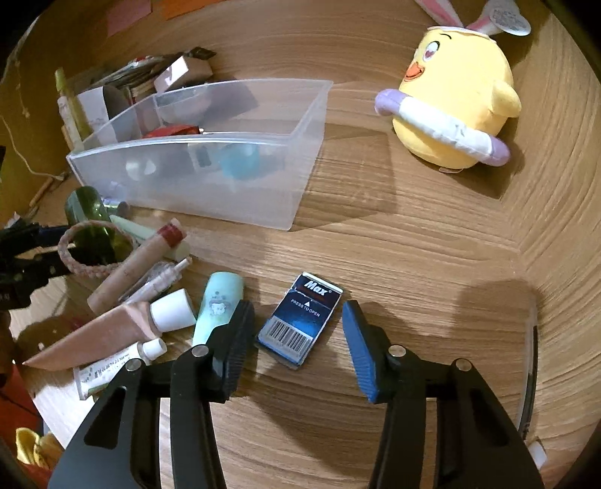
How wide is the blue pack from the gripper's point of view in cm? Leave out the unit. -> 2.7
